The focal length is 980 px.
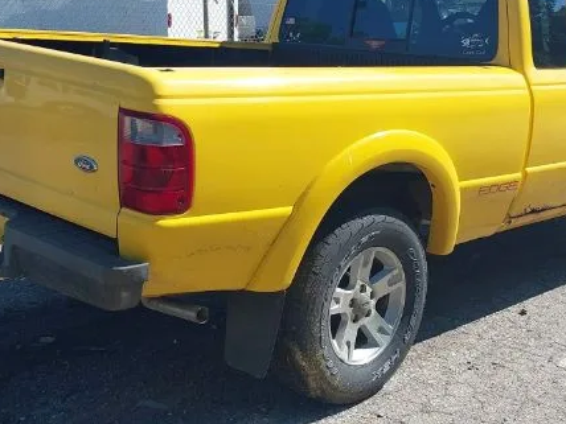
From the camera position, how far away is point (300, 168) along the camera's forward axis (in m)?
3.74

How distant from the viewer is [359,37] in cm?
556

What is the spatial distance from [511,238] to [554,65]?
227 centimetres

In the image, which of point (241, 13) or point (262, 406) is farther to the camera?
point (241, 13)

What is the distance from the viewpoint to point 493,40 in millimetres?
4974

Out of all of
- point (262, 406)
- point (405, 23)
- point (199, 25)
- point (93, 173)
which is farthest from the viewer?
point (199, 25)

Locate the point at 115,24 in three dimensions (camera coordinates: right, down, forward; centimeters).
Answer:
(-242, -273, 1430)

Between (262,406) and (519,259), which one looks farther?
(519,259)

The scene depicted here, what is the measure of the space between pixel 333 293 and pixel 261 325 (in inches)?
14.6

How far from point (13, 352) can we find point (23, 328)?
320 mm

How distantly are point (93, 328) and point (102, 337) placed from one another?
0.45 ft

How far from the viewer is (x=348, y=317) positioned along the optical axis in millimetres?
4232

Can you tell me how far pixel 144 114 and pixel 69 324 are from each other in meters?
2.07

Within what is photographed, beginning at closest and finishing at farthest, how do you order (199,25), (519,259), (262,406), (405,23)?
(262,406) → (405,23) → (519,259) → (199,25)

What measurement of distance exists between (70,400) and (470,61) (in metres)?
2.59

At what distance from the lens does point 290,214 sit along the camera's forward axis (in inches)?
148

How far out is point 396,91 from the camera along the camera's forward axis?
13.5 ft

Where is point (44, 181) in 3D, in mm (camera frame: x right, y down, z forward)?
(-911, -117, 3794)

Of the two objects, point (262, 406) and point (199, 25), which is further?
point (199, 25)

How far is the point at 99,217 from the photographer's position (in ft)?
11.7

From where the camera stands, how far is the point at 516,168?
15.9 ft

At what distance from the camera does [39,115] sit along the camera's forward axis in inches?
148

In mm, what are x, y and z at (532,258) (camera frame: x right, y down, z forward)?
(1710, 317, 6698)
